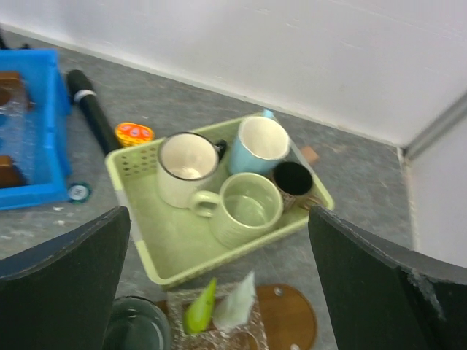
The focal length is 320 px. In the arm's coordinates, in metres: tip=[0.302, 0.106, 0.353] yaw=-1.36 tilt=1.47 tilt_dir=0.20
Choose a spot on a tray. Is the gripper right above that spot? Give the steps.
Tray: at (181, 251)
Going straight down, the gripper lands at: (183, 308)
Gap right in the image: about -0.003 m
Gap up in the image: about 0.101 m
Image right, in the arm's axes = (cos(yaw), sin(yaw)) = (cos(-1.36), sin(-1.36)) = (0.209, -0.978)
Image up, in the arm's axes = (-sin(yaw), cos(yaw)) = (0.978, 0.209)
Move = gap right * image right + gap up * image up = -0.003 * (0.209, -0.978) + 0.101 * (0.978, 0.209) = (0.098, 0.024) m
Target = tip + move = (0.302, 0.106) + (0.098, 0.024) = (0.400, 0.130) m
Distance to move = sqrt(0.098^2 + 0.024^2) = 0.101 m
Lined up (within 0.02 m)? 0.101 >= 0.02, so no
